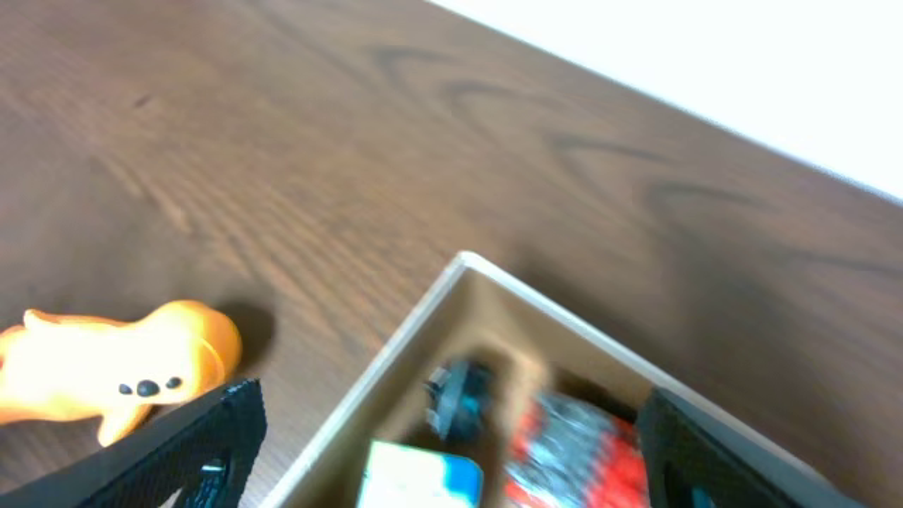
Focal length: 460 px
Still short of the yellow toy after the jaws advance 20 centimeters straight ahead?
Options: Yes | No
No
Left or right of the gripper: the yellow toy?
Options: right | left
left
